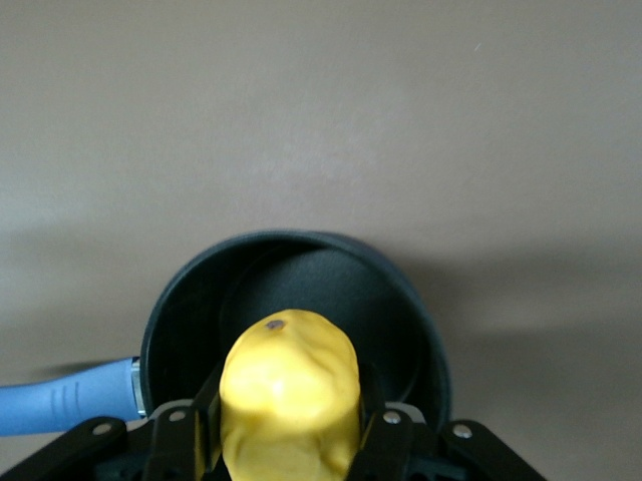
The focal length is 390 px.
Give an estimate of the distance between pixel column 539, row 260 and pixel column 44, row 52. Use millimetres. No need to be exact.
Roughly 420 millimetres.
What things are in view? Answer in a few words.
a dark pot, a yellow lumpy object, gripper
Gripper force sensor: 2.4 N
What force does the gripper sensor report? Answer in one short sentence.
The gripper force sensor reads 2.4 N.
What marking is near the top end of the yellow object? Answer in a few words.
a small dark brownish spot
Pixel column 551, row 301 from the point at column 291, row 387, distance in millimetres? No need to be exact.
Roughly 210 millimetres.
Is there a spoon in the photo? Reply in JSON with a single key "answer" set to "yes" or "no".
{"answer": "no"}
